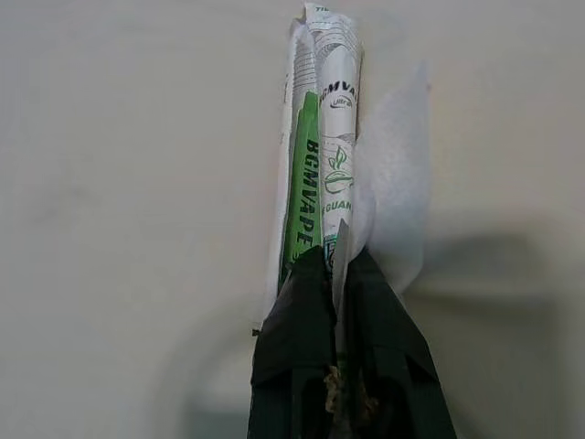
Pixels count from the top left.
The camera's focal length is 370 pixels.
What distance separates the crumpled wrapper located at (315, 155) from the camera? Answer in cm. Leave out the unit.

11.3

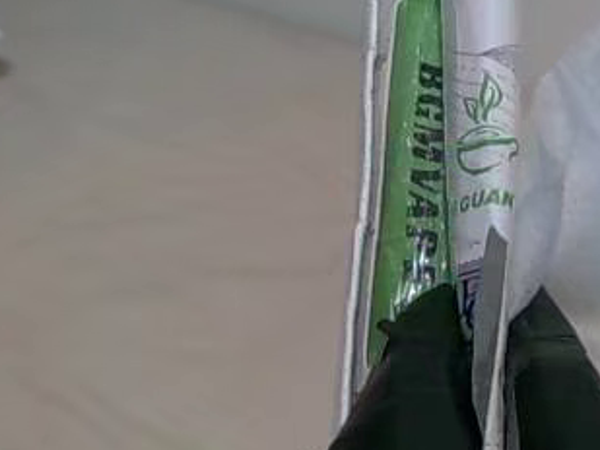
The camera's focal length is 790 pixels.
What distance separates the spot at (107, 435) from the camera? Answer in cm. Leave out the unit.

53.5

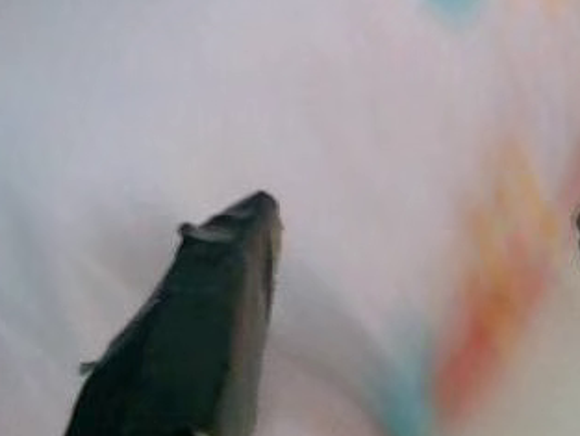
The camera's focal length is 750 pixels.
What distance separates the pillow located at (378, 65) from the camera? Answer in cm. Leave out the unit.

21.2

